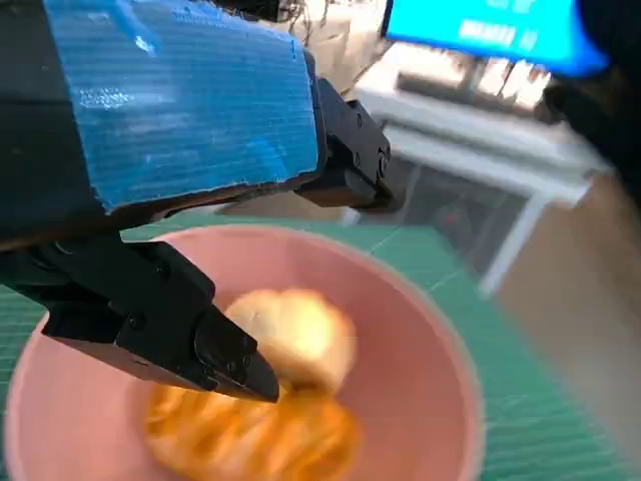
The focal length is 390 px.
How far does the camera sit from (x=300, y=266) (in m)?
0.27

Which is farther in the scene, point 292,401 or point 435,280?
point 435,280

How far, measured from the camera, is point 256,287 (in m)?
0.27

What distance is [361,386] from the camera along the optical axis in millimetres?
251

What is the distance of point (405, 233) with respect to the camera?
0.51 metres

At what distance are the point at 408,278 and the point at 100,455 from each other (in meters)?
0.33

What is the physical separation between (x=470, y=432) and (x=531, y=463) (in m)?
0.14

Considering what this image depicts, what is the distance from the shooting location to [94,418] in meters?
0.18

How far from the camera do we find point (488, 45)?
0.92 meters

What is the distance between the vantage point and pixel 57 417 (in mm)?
164

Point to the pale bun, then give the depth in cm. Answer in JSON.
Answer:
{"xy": [293, 336], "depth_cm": 22.3}

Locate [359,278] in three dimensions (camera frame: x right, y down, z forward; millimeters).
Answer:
(26, 23, 262)

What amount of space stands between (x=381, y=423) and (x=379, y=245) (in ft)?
0.88

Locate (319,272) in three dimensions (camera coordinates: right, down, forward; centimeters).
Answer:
(0.1, 2.0, 27.1)

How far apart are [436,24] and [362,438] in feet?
3.18

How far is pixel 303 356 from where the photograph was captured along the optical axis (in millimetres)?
220

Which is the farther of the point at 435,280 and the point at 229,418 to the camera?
the point at 435,280

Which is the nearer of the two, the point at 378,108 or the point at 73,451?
the point at 73,451

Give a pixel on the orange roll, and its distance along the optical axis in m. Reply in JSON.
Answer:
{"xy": [250, 441], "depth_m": 0.197}
